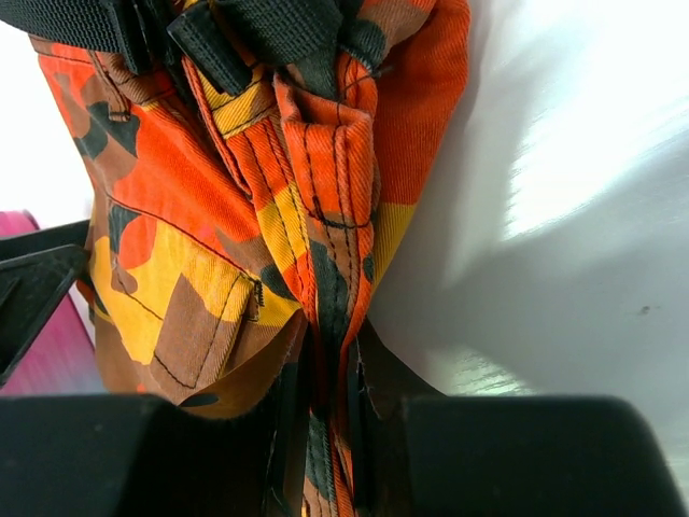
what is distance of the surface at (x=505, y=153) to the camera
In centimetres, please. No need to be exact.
11 centimetres
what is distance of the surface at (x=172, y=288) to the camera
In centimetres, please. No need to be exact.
18 centimetres
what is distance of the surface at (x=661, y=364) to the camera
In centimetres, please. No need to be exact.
10 centimetres
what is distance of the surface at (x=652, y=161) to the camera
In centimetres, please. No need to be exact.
9 centimetres
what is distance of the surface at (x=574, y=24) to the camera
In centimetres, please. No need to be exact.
9 centimetres
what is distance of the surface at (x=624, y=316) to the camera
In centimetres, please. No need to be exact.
10 centimetres
